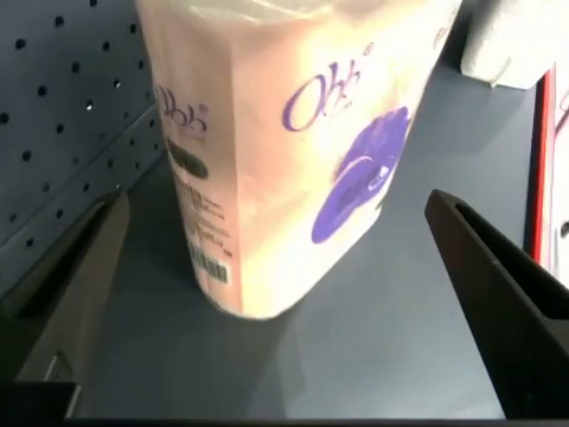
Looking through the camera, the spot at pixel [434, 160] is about 0.339 m away.
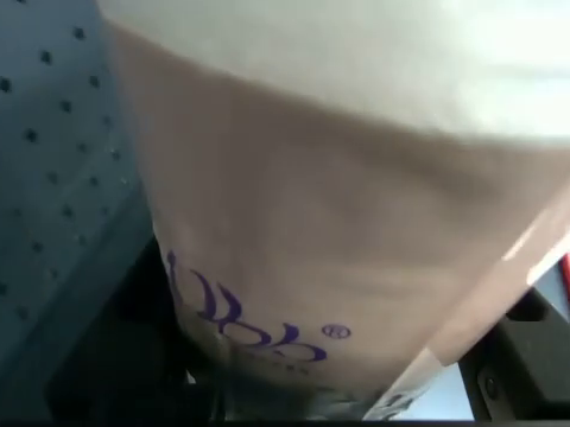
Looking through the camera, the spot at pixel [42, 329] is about 0.223 m away.
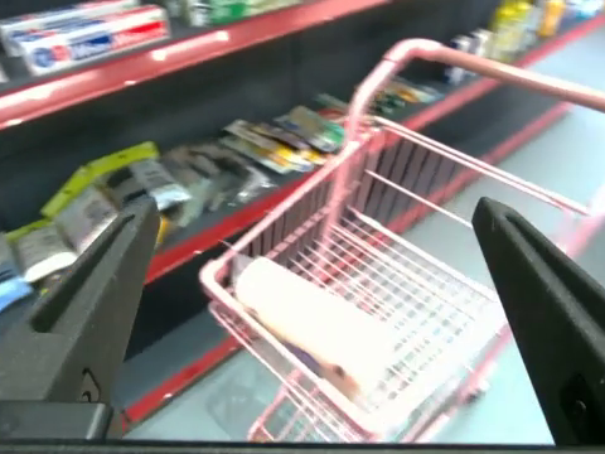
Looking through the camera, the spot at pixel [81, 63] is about 0.595 m away.
